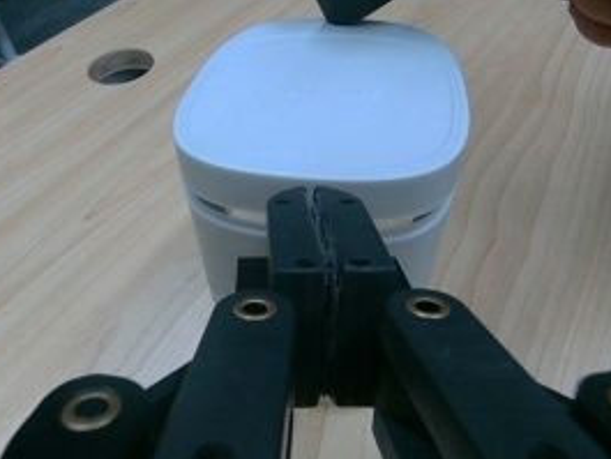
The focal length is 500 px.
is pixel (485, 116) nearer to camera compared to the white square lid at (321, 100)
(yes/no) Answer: no
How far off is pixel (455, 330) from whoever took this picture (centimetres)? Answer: 7.1 cm
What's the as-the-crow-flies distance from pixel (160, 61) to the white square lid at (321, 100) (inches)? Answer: 11.0 in
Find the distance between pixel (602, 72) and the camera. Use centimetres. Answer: 35.1 cm
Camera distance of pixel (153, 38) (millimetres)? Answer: 395 mm
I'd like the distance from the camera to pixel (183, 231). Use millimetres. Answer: 260 mm
